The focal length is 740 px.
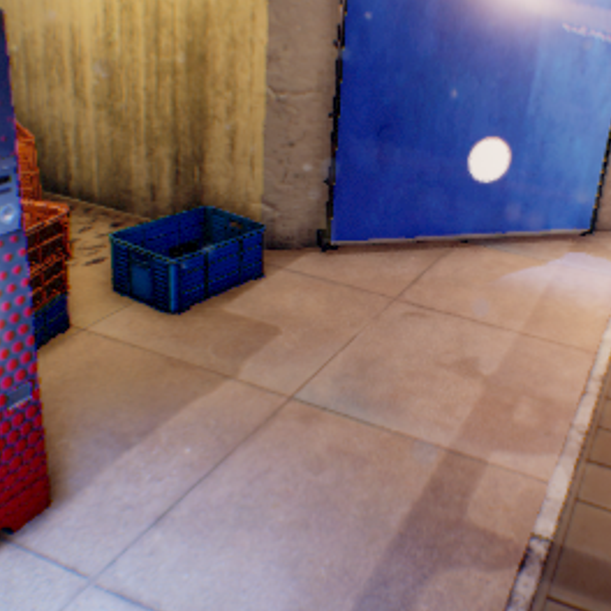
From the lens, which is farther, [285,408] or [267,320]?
[267,320]

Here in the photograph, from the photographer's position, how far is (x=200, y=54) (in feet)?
19.1

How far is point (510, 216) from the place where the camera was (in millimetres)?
6473

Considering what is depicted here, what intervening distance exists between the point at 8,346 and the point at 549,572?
93.6 inches

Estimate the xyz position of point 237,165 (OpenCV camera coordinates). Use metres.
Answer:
(-0.50, -1.14, 6.04)

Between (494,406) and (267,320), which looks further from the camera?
(267,320)

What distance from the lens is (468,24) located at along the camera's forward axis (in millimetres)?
5565

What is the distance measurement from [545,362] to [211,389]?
213 centimetres

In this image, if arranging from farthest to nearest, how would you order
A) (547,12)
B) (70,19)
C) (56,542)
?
(70,19), (547,12), (56,542)

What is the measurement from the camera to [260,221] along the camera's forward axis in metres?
6.13

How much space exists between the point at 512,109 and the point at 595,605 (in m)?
4.21

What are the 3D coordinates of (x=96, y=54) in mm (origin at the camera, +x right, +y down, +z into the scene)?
(-1663, -2093, 6328)

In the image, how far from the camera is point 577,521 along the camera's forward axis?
11.3ft

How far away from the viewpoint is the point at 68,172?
6980 millimetres

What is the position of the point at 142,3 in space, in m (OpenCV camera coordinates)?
(-1.22, -2.38, 5.91)

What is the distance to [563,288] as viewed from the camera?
5827 mm

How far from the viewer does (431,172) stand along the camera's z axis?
6071 mm

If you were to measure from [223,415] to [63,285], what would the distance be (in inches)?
55.2

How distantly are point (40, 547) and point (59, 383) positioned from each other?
1252 millimetres

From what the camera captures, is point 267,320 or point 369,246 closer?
point 267,320

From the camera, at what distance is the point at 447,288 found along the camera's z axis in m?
5.73

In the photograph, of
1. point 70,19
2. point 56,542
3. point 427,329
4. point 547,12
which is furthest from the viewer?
point 70,19

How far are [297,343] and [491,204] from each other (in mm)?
2527
